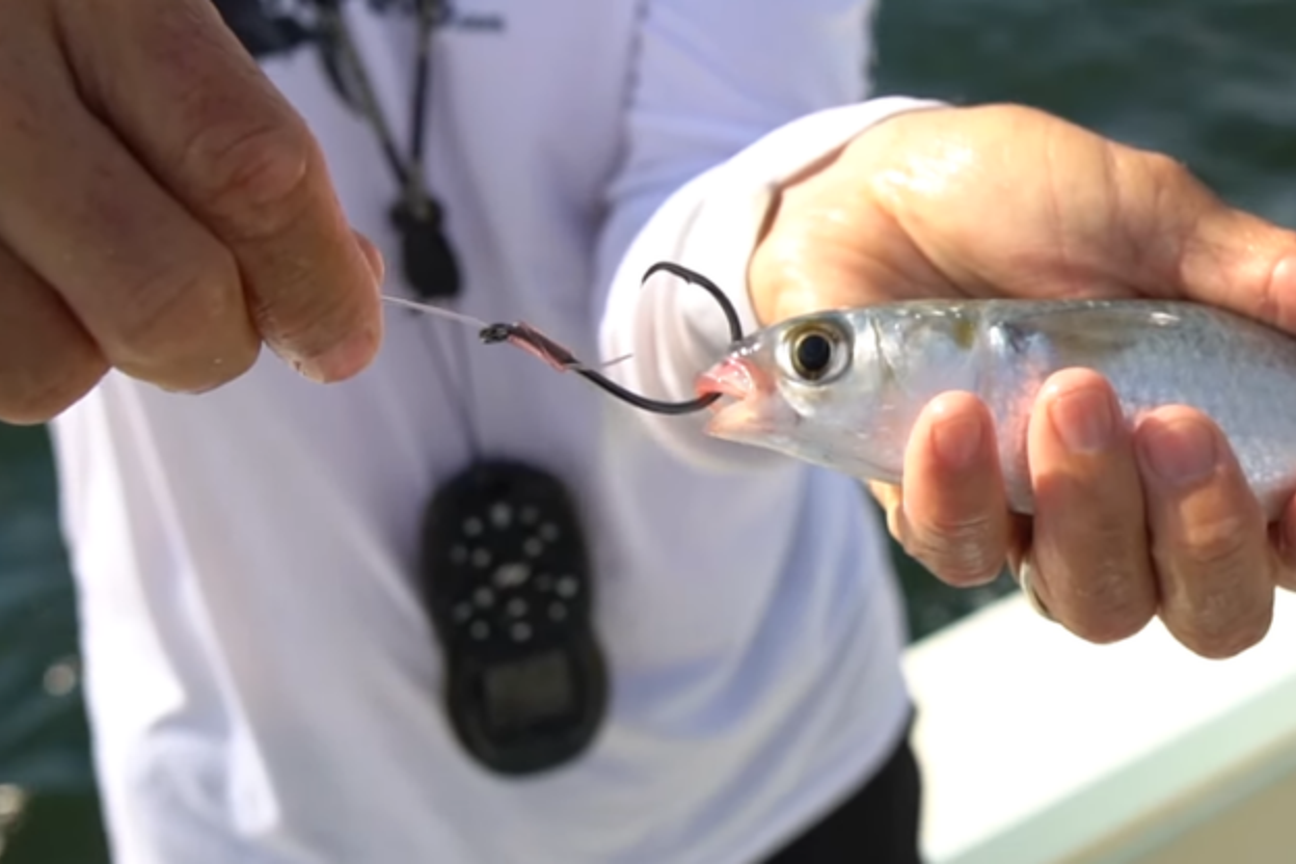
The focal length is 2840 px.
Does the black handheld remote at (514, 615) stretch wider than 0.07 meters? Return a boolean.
False

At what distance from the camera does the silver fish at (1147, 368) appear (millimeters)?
Close to 643 millimeters.

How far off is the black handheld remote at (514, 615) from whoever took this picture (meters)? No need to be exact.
0.77 meters or so.

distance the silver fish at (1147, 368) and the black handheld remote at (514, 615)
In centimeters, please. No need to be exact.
The distance is about 22 centimeters.

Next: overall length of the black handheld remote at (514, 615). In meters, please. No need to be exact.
It's about 0.08 meters long.

